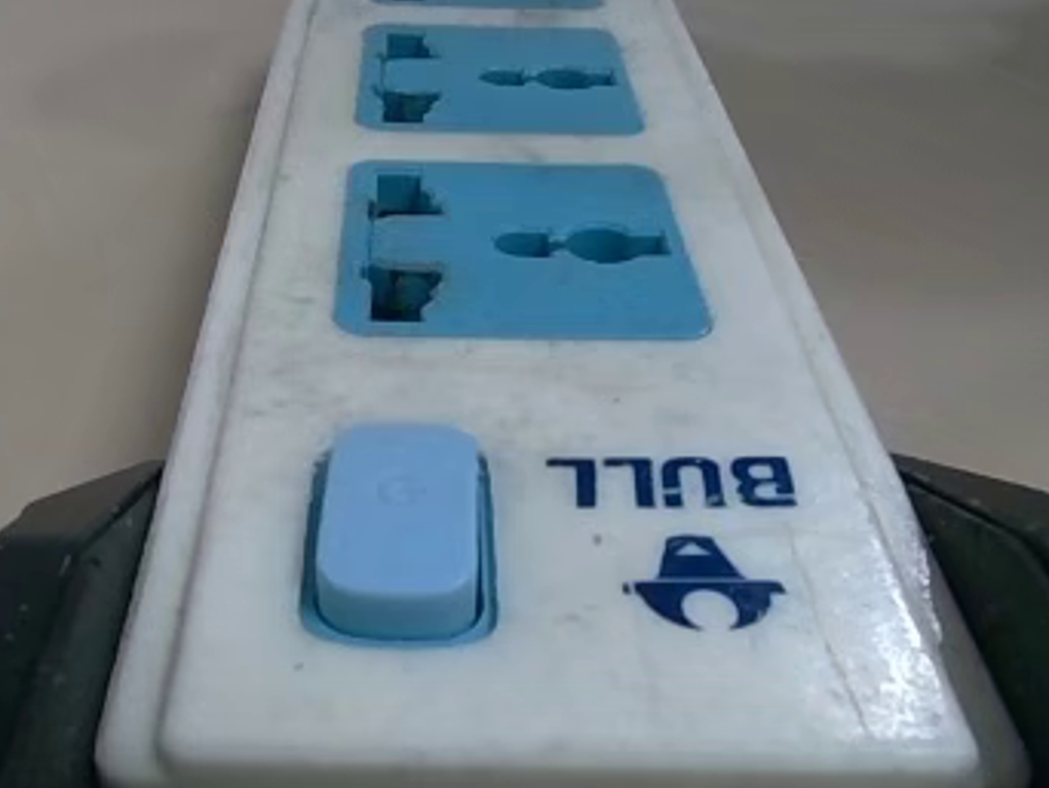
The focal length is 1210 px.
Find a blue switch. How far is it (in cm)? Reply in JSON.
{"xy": [406, 513], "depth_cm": 8.3}
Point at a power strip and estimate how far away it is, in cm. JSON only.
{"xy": [547, 669], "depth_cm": 7.7}
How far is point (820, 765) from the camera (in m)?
0.072
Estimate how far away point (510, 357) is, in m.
0.102
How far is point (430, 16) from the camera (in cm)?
16.7
